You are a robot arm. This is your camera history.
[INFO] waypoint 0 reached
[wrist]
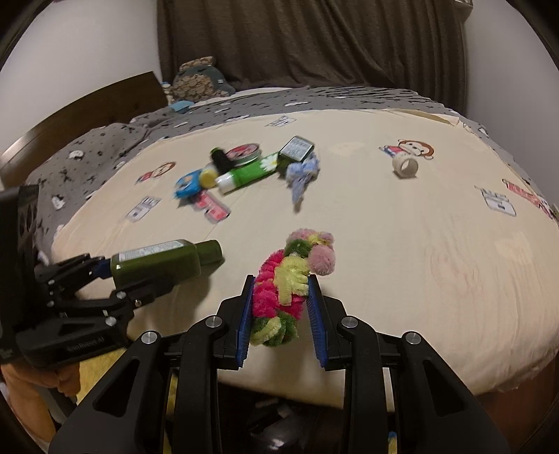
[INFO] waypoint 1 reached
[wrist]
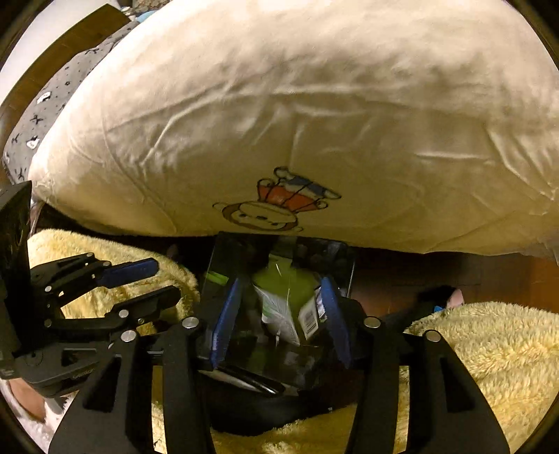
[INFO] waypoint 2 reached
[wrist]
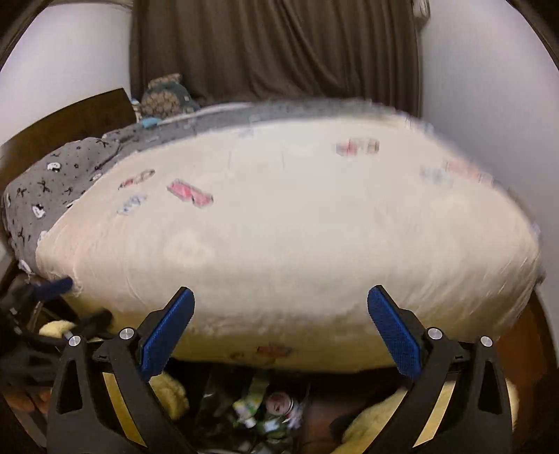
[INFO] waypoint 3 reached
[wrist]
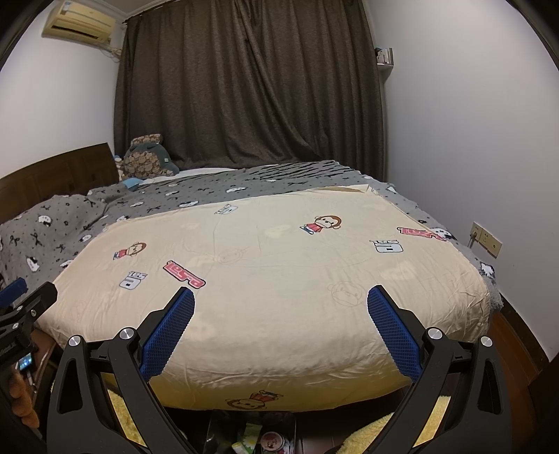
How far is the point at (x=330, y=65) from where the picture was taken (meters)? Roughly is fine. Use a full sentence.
From the look of it, the point at (x=330, y=65) is 1.40 metres from the camera.
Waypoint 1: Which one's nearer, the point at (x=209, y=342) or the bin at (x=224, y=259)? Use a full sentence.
The point at (x=209, y=342) and the bin at (x=224, y=259) differ in depth, and the closer of them is the point at (x=209, y=342).
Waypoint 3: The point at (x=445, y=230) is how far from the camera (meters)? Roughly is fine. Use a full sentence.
The distance between the lens and the point at (x=445, y=230) is 0.48 metres.
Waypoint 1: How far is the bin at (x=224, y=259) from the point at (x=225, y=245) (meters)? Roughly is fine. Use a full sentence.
The estimated distance from the point at (x=225, y=245) to the bin at (x=224, y=259) is 0.02 metres.
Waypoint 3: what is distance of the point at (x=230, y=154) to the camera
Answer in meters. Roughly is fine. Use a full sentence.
From the look of it, the point at (x=230, y=154) is 1.69 metres from the camera.
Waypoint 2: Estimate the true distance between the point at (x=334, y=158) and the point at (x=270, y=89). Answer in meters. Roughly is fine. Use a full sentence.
Taking depth into account, the point at (x=334, y=158) and the point at (x=270, y=89) are 1.36 metres apart.
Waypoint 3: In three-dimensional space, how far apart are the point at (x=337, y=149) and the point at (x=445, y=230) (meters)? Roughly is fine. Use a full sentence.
Measured point to point, the point at (x=337, y=149) and the point at (x=445, y=230) are 1.45 metres apart.
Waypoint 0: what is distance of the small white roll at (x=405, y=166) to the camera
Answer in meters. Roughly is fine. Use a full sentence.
The distance from the camera to the small white roll at (x=405, y=166) is 0.25 metres.
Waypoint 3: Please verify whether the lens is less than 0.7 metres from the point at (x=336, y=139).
no
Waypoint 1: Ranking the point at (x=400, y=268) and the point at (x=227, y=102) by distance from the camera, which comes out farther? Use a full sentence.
Between the point at (x=400, y=268) and the point at (x=227, y=102), the greater distance from the camera belongs to the point at (x=400, y=268).
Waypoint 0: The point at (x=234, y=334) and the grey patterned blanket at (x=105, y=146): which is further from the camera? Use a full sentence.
From the camera's viewpoint, the farther of the point at (x=234, y=334) and the grey patterned blanket at (x=105, y=146) is the grey patterned blanket at (x=105, y=146).
